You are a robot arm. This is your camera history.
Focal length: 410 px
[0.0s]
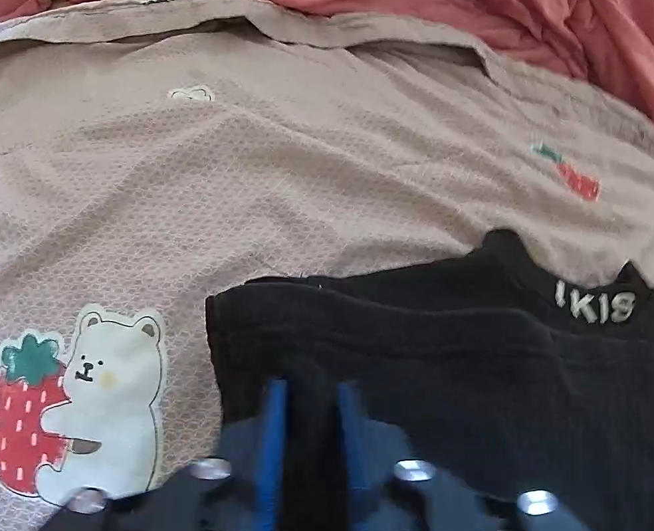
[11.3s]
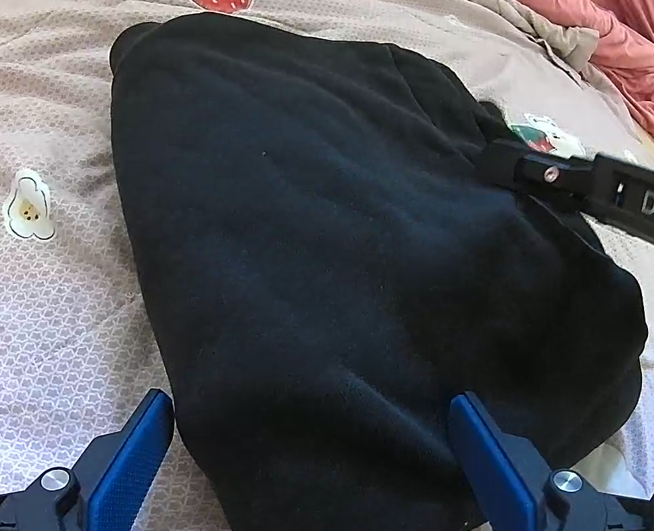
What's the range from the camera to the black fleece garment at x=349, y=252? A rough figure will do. 5 in
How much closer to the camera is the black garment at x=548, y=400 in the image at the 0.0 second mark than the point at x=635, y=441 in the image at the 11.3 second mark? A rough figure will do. 1 in
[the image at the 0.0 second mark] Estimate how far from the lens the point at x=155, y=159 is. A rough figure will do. 8 in
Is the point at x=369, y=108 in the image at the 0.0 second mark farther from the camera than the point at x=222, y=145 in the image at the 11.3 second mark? Yep
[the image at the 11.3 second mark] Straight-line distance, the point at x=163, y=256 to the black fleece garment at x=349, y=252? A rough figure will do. 2 in
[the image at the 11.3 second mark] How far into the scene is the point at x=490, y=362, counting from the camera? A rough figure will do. 5 in
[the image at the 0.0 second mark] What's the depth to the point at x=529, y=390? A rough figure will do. 6 in
